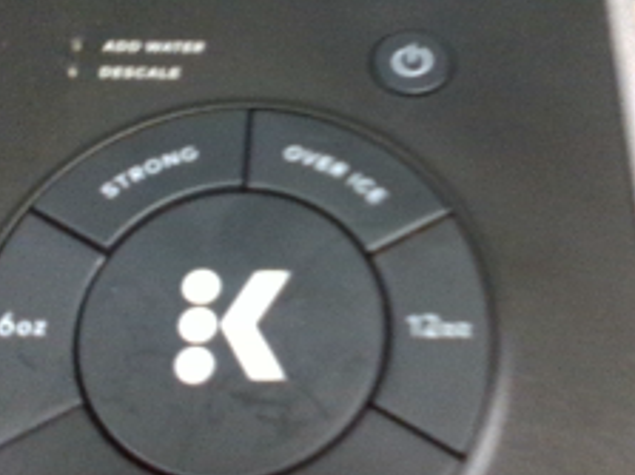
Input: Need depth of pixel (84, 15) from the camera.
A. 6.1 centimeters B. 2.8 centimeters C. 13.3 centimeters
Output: C
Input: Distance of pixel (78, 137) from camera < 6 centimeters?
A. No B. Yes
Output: A
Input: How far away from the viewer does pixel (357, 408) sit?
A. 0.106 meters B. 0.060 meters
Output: A
